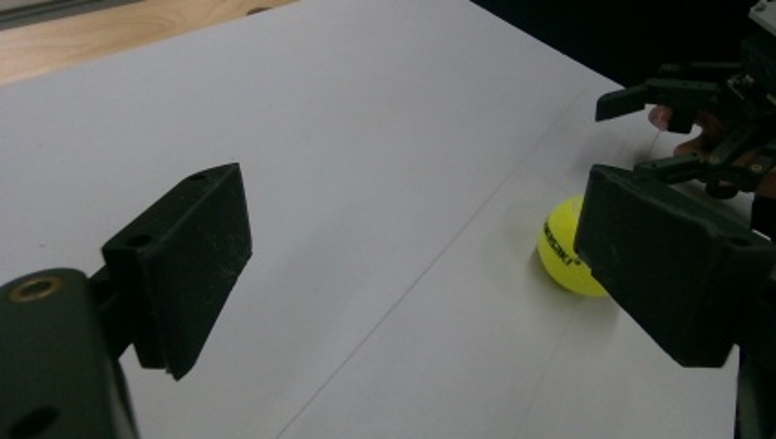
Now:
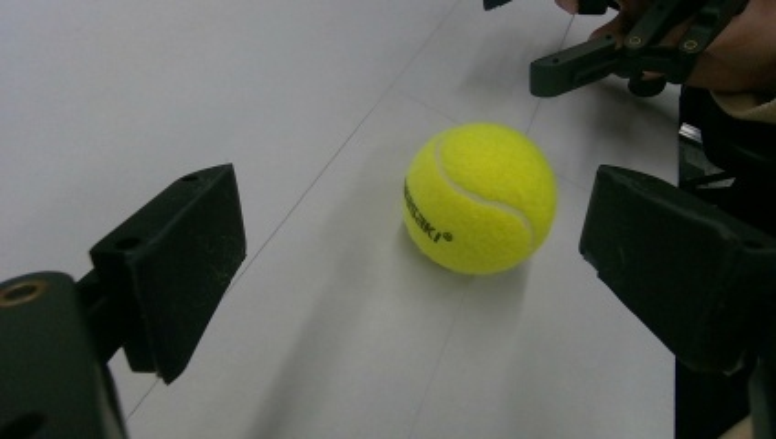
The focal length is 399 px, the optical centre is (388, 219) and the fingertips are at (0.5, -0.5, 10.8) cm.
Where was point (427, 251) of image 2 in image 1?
[557, 272]
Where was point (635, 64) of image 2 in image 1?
[713, 174]
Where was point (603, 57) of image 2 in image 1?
[690, 167]
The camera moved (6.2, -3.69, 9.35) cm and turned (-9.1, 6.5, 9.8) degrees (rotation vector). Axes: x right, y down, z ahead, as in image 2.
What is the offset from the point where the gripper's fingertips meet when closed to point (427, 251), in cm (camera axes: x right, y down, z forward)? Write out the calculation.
Same point in image 1: (557, 272)
Lens distortion: small
With the camera's turn undone = (557, 272) rotated by (9.1, -6.5, -9.8) degrees = (506, 183)
Shift in x = 506 − 427 = 79 px
Pixels from centre = 506 − 388 = 118 px
Depth = (focal length × move right − pixels from centre × move ahead) / shift = (399 × 6.2 − 118 × 9.35) / 79 = (2473.8 − 1103.3) / 79 = 1370.5 / 79 = 17.3 cm
Right of the camera = (x − centre x) × depth / focal length = (427 − 388) × 17.3 / 399 = 1.7 cm
Down from the camera = (y − centre y) × depth / focal length = (251 − 219) × 17.3 / 399 = 1.4 cm
From the fingertips = (right, down, depth) − fingertips = (1.7, 1.4, 17.3) − (0.5, -0.5, 10.8) = (1.2, 1.9, 6.5) cm
Between the fingers? no
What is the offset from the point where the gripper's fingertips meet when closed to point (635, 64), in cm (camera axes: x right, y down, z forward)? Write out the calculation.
Same point in image 1: (713, 174)
Lens distortion: small
With the camera's turn undone = (713, 174) rotated by (9.1, -6.5, -9.8) degrees = (638, 65)
Shift in x = 638 − 635 = 3 px, too small to triangulate
Estimated depth ≈ 19.9 cm
Right of the camera ≈ 12.5 cm
Down from the camera ≈ -7.8 cm
From the fingertips = (right, down, depth) − fingertips = (12.5, -7.8, 19.9) − (0.5, -0.5, 10.8) = (12.0, -7.3, 9.1) cm
Between the fingers? no
